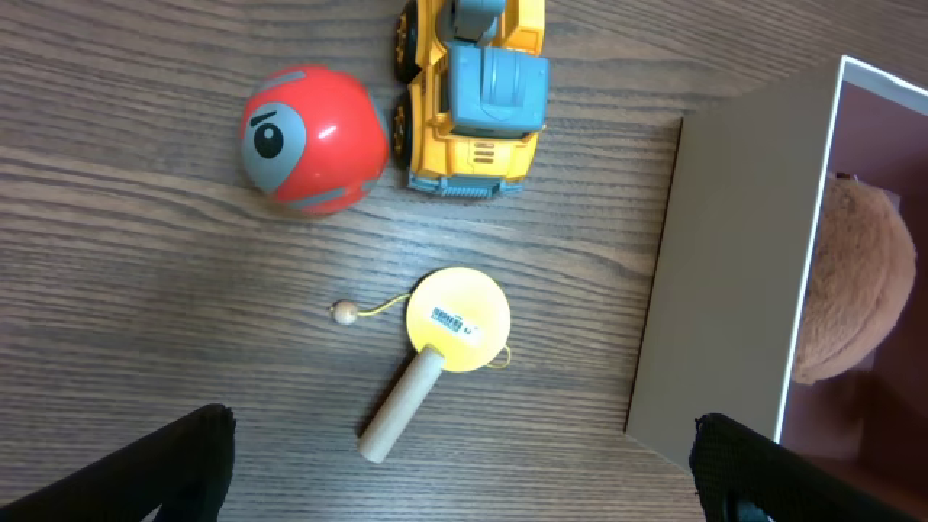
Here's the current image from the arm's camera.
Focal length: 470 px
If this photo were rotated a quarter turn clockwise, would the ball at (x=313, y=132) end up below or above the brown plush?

above

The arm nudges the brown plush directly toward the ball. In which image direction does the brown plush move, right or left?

left

